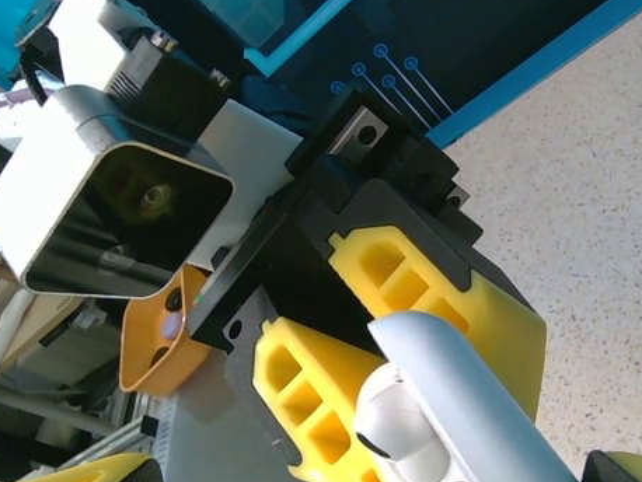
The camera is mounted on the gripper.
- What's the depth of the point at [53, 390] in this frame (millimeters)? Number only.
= 2310
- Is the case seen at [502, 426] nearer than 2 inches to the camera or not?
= nope
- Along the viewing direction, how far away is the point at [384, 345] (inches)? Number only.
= 4.2
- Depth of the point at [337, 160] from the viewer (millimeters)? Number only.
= 156
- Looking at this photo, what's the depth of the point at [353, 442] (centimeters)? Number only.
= 12.8
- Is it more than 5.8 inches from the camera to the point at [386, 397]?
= nope
